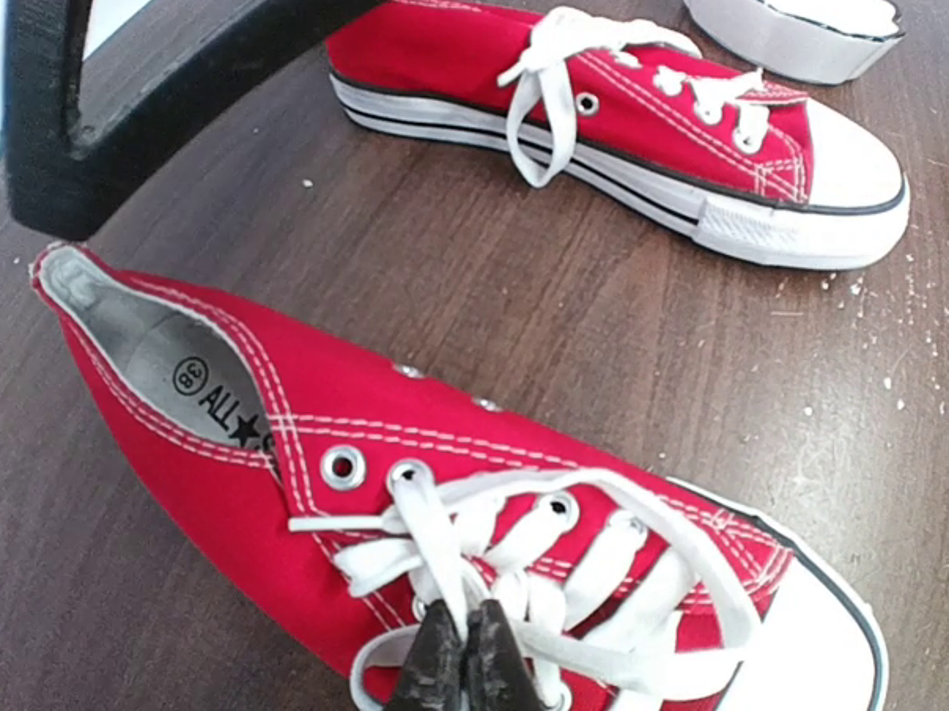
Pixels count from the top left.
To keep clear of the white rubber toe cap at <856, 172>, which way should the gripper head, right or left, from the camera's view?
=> Left.
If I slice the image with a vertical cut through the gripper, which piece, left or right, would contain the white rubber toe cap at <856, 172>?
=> Right.
